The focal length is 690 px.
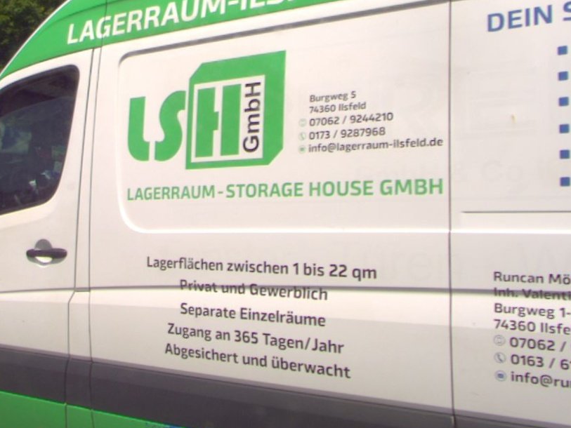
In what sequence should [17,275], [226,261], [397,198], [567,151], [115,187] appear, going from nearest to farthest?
[567,151] < [397,198] < [226,261] < [115,187] < [17,275]

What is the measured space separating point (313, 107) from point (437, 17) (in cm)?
51

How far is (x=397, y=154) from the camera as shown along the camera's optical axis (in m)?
2.53

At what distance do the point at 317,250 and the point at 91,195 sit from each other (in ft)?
4.16

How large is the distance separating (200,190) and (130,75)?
1.01m

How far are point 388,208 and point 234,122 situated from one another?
0.69 metres

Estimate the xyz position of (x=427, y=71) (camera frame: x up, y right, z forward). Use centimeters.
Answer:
(48, 48, 254)

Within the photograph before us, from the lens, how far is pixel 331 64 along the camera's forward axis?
8.74 ft

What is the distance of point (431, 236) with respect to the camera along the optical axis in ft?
8.12

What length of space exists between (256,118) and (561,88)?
103 centimetres

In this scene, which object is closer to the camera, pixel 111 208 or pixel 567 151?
pixel 567 151

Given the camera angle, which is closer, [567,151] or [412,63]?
[567,151]

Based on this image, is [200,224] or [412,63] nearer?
[412,63]

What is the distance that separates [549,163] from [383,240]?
0.56m

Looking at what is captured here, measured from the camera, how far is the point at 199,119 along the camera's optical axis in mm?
2844

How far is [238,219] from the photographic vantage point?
2755 millimetres

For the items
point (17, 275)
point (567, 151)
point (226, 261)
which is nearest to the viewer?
point (567, 151)

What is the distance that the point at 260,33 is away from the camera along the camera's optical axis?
2.79 m

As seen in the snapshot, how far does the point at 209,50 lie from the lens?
9.45ft

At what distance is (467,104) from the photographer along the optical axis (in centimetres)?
247

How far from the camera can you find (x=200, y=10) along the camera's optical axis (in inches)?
114

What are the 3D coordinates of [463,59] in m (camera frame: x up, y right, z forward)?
(0.51, 0.58, 2.50)

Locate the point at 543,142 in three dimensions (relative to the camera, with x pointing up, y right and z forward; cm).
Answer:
(22, 78, 236)
